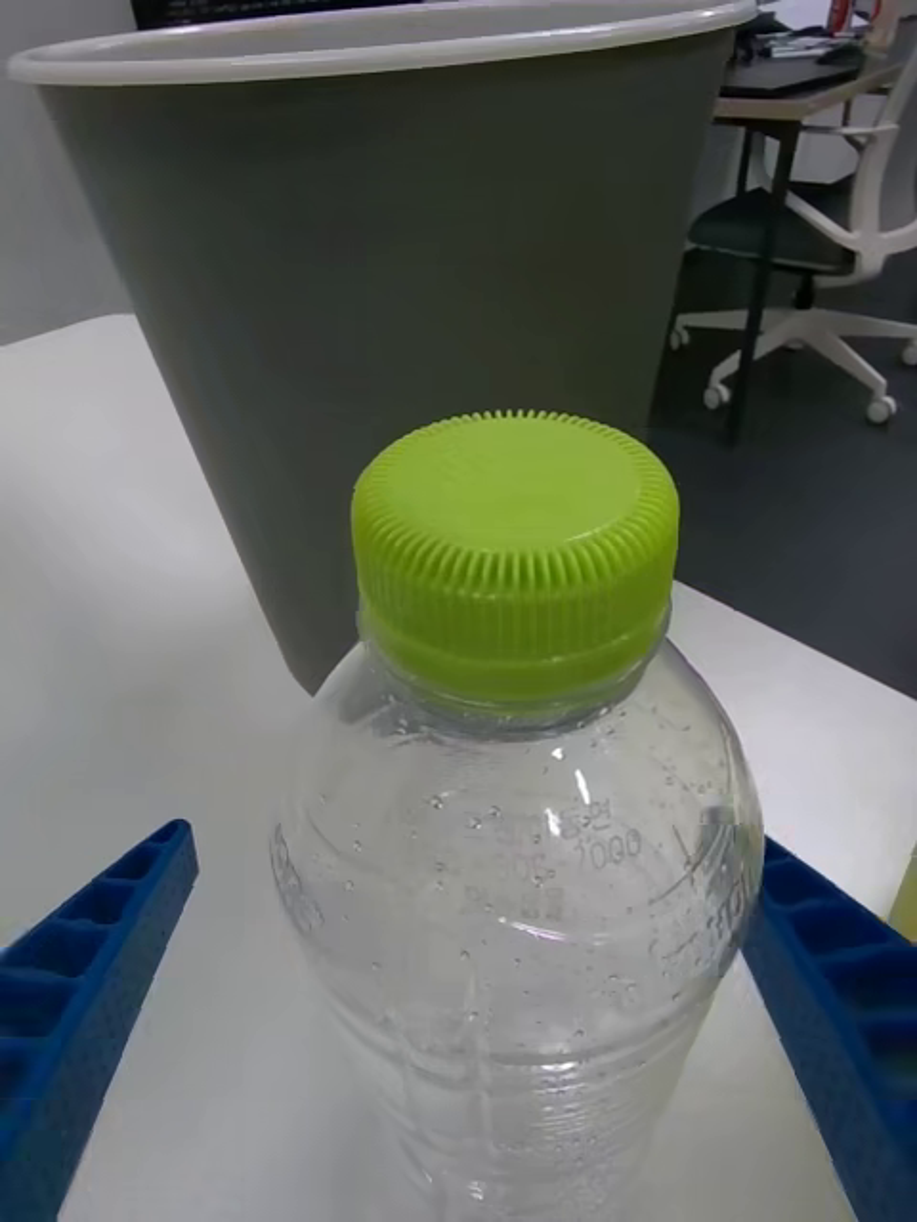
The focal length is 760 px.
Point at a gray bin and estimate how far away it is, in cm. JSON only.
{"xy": [306, 252], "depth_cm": 17.3}
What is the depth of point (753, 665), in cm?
32.9
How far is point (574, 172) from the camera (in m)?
0.169
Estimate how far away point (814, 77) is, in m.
1.536
